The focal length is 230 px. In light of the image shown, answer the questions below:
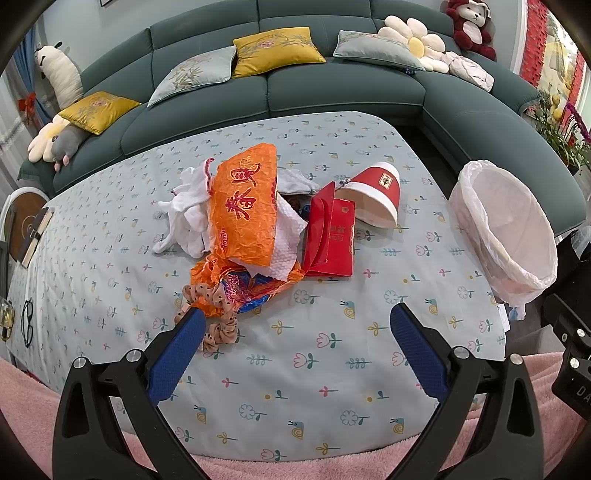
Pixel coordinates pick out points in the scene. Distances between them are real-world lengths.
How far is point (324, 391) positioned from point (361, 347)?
5.7 centimetres

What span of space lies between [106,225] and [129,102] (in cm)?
119.5

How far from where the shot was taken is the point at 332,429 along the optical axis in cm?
15.4

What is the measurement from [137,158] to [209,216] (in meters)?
0.40

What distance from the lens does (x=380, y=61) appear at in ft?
2.45

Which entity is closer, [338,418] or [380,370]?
[338,418]

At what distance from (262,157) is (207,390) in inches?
10.14

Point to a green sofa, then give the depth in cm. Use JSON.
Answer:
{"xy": [332, 92], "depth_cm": 73.8}

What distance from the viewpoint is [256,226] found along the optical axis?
0.711 feet

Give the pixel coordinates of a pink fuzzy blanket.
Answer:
(332, 469)

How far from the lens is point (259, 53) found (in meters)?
0.78

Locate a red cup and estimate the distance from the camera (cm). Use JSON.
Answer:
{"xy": [377, 196], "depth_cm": 24.8}

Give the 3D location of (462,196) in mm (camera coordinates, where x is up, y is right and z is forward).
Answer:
(62, 237, 257)

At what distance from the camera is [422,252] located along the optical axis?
0.25 m

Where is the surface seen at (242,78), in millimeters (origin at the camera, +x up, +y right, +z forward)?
(709, -236, 794)

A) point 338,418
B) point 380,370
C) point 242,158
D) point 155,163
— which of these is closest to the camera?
point 338,418

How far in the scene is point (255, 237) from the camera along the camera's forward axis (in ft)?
0.70

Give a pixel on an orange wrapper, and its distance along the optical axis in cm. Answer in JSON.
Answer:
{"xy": [242, 207], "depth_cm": 22.2}

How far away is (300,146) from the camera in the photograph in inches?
15.13

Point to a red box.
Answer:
(331, 238)

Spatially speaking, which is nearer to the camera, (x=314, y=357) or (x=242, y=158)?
(x=314, y=357)

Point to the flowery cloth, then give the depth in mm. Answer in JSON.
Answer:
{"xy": [314, 369], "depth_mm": 190}

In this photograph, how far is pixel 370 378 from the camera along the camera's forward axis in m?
0.18
